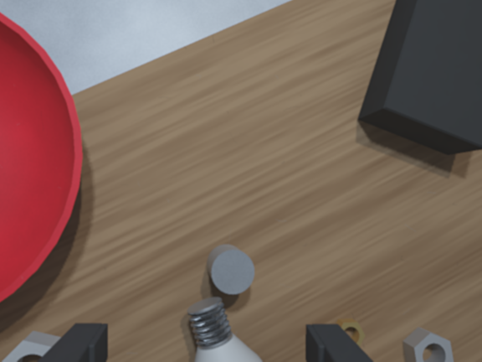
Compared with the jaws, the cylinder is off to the right.
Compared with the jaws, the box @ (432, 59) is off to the right.
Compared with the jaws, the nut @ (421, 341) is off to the right.
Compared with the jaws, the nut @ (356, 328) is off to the right.
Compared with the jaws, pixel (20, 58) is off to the left.
